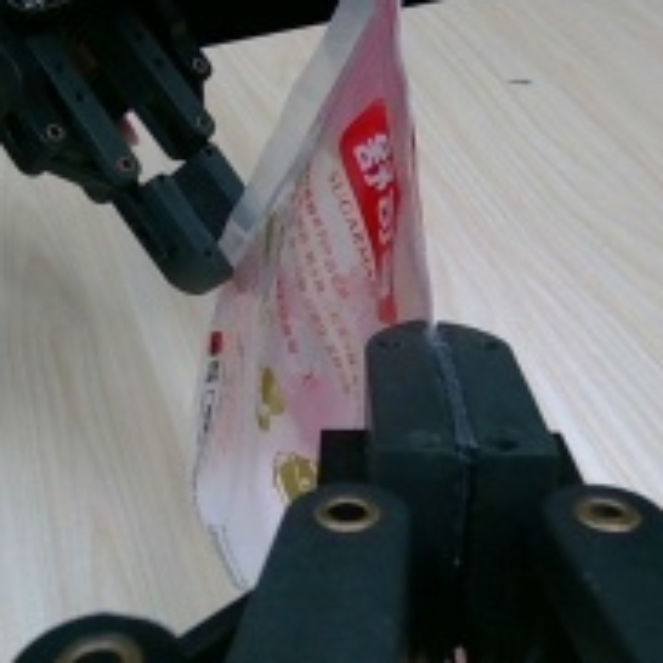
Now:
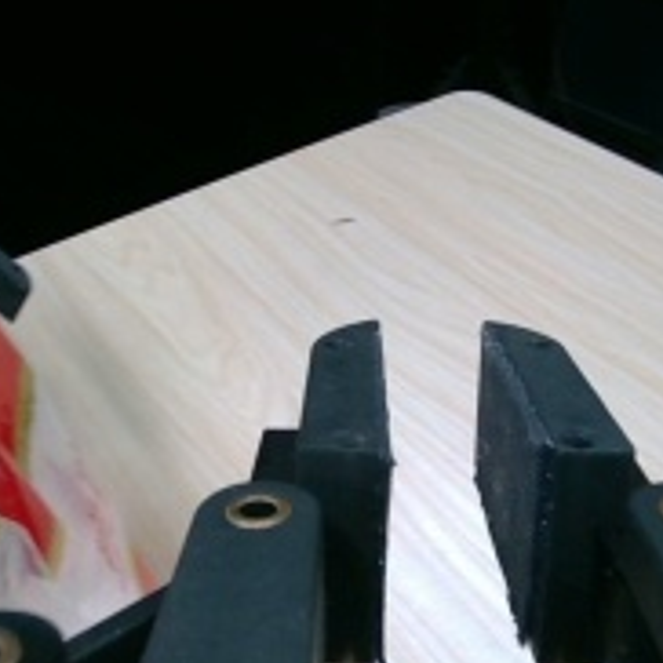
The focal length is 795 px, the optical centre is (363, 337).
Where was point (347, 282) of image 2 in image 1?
[516, 149]
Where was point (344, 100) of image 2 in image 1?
out of view
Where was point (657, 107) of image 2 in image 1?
out of view
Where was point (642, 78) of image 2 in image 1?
out of view
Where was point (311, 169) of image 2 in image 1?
[492, 17]
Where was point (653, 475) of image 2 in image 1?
out of view
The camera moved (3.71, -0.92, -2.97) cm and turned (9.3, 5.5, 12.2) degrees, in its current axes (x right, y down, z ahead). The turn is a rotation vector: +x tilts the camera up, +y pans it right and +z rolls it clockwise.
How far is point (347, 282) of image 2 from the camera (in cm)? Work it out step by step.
Match in image 1: (516, 149)
Lens distortion: small
With the camera's turn undone = (516, 149) rotated by (-9.3, -5.5, -12.2) degrees = (408, 263)
Disparity in x = 408 − 347 = 61 px
Pixels from centre = 408 − 363 = 45 px
Depth = (focal length × move right − pixels from centre × move ahead) / disparity = (795 × 3.71 − 45 × (-2.97)) / 61 = (2949.45 − (-133.65)) / 61 = 3083.1 / 61 = 50.5 cm
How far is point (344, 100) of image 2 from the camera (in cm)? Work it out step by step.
Match in image 1: out of view, so can't triangulate
Depth by eye ≈ 162.2 cm
